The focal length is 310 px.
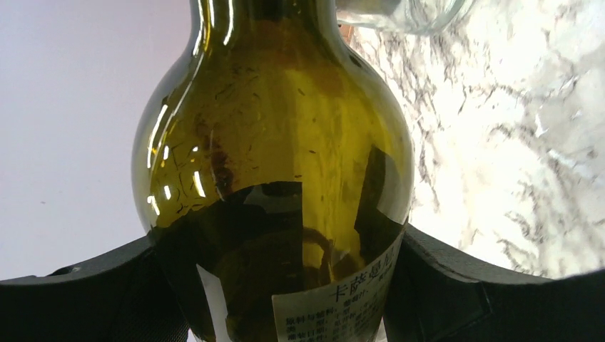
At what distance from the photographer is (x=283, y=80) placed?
6.3 centimetres

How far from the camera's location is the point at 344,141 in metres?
0.07

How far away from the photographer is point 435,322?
0.08m

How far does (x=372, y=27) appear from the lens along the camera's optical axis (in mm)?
311

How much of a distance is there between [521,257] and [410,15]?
0.24m

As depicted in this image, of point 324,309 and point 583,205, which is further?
point 583,205

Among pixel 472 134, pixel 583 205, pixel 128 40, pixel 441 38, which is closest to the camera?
pixel 583 205

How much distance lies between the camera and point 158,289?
0.09 m

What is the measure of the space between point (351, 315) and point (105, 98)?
725 millimetres

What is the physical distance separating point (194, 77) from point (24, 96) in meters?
0.73

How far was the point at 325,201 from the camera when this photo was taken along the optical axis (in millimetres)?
66

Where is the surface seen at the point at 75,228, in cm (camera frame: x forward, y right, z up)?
(57.8, -43.4, -10.1)

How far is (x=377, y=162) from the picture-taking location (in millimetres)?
71

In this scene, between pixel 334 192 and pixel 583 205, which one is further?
pixel 583 205

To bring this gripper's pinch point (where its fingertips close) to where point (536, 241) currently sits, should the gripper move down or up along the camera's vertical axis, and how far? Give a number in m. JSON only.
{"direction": "down", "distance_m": 0.037}

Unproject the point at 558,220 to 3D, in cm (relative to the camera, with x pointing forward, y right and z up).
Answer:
(23.6, 19.6, -3.5)

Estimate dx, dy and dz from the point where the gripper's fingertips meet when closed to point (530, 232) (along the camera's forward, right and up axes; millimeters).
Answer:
(107, 195, -29)

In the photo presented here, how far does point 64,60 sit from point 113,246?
38.6 cm

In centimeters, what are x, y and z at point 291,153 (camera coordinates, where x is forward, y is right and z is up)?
(6.4, -0.3, 0.4)

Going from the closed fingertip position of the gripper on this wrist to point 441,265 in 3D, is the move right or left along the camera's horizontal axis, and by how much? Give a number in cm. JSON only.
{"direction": "right", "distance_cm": 4.3}

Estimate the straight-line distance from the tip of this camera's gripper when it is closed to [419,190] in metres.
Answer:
0.26

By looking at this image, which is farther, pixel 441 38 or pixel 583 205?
pixel 441 38

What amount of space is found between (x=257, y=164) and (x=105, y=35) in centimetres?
77.7

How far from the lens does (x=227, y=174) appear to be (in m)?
0.06

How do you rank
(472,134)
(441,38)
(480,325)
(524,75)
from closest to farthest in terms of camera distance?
(480,325) → (524,75) → (472,134) → (441,38)

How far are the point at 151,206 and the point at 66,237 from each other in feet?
2.15

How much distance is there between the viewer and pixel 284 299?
6.7 centimetres
